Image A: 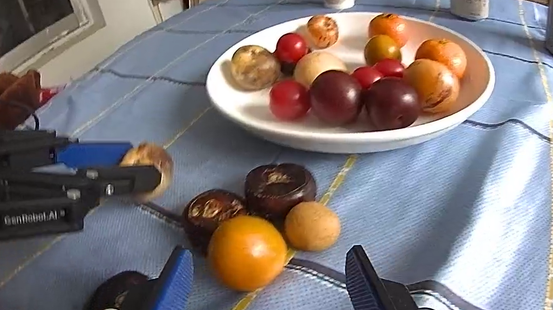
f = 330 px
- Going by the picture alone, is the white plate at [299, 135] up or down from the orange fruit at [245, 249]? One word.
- Up
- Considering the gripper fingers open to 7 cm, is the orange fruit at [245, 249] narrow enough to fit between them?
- Yes
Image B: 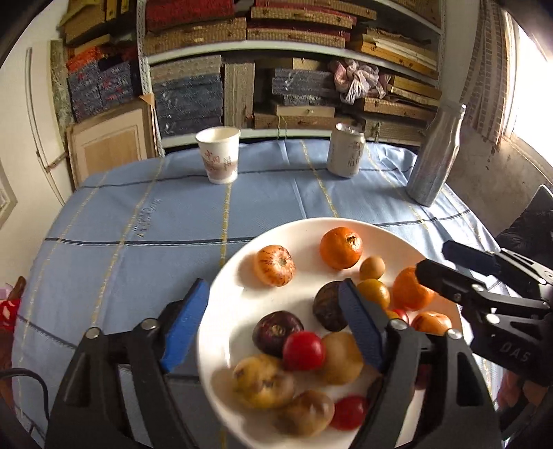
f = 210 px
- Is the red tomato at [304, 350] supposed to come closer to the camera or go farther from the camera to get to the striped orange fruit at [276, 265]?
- Farther
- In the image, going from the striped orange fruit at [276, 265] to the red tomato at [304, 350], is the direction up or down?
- Down
